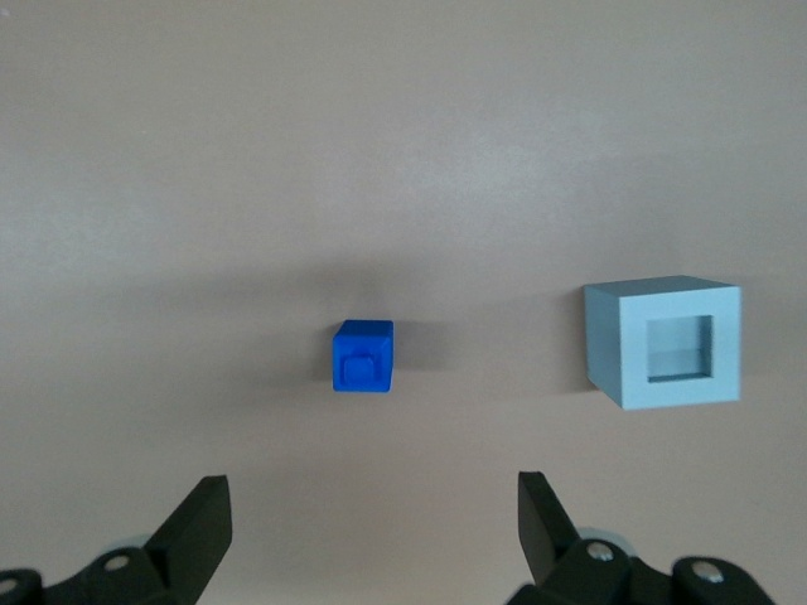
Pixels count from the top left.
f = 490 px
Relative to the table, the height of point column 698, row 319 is 6.8 centimetres.
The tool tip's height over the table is 29.4 centimetres.
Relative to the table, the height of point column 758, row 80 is 0.0 centimetres.
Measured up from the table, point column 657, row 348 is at 6.8 centimetres.
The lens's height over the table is 43.7 centimetres.
